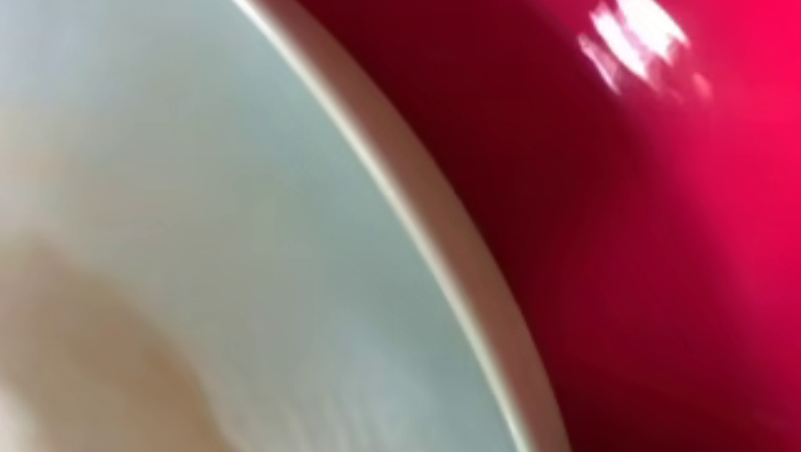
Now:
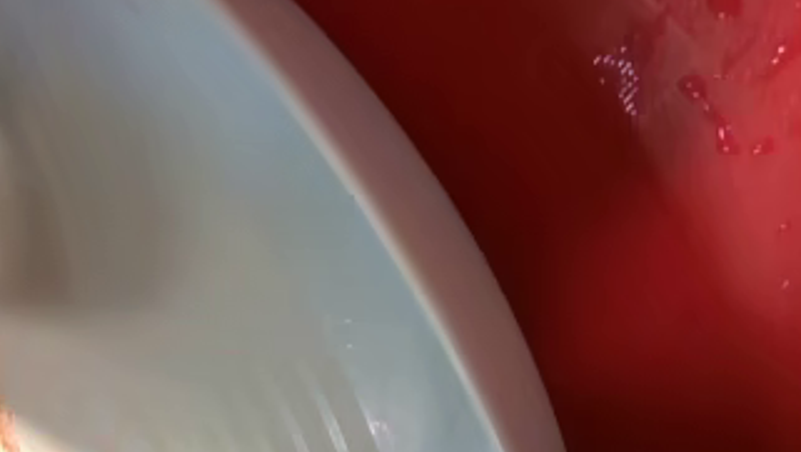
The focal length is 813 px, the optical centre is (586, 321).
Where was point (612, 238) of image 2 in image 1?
moved
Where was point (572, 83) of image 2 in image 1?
moved
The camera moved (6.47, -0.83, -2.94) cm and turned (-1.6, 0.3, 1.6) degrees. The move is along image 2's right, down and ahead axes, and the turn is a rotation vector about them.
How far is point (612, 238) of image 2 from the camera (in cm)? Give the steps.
Same point in image 1: it moved, so can't triangulate
Depth by eye ≈ 8.0 cm
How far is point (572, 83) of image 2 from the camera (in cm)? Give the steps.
Same point in image 1: it moved, so can't triangulate
Depth by eye ≈ 7.5 cm
